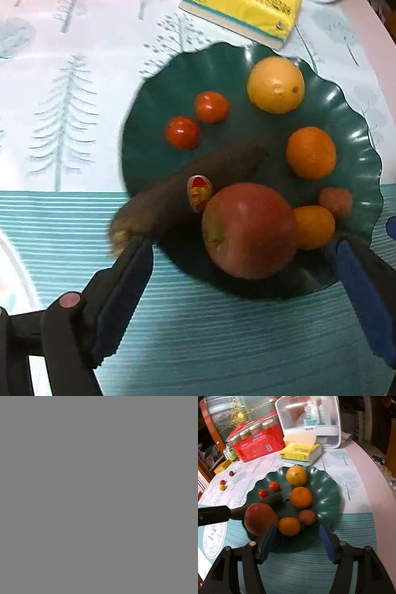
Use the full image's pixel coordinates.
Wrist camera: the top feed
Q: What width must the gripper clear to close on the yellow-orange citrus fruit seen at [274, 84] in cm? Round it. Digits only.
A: 5
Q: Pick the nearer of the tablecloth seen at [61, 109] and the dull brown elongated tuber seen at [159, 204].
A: dull brown elongated tuber
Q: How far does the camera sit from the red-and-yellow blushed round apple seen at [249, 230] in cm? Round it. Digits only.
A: 17
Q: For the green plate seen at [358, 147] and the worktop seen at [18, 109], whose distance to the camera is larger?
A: green plate
